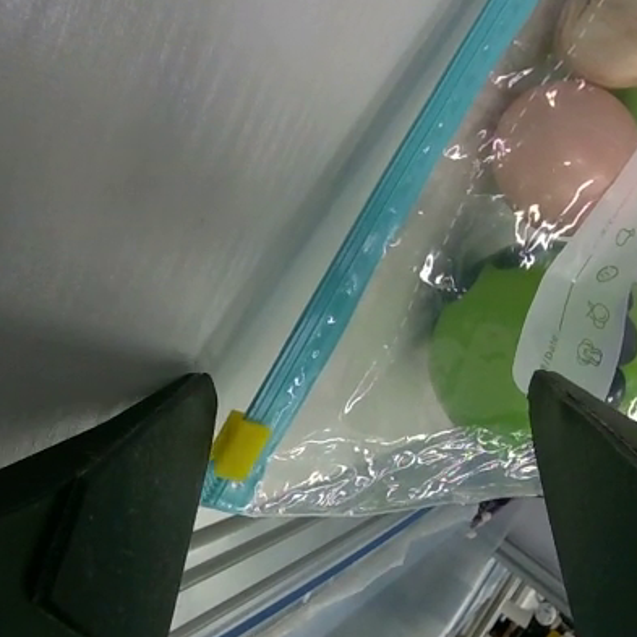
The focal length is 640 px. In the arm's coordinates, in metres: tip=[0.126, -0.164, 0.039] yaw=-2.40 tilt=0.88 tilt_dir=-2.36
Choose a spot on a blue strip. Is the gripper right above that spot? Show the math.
Blue strip: pixel (243, 628)
Spot straight below the gripper: (277, 324)
Gap right in the picture ≈ -0.042 m
Gap up in the picture ≈ -0.162 m
Picture right, in the arm's axes = (cos(yaw), sin(yaw)) = (cos(-2.40), sin(-2.40)) = (-0.737, -0.675)
Picture up, in the arm's axes = (-sin(yaw), cos(yaw)) = (0.675, -0.737)
Move = gap right · picture right + gap up · picture up = -0.042 · (-0.737, -0.675) + (-0.162) · (0.675, -0.737) = (-0.078, 0.148) m
Target = tip + move = (0.126, -0.164) + (-0.078, 0.148) = (0.048, -0.016) m
Distance to move = √((-0.078)² + 0.148²) = 0.167 m
Lined up (within 0.02 m)? 0.167 ≥ 0.02, so no
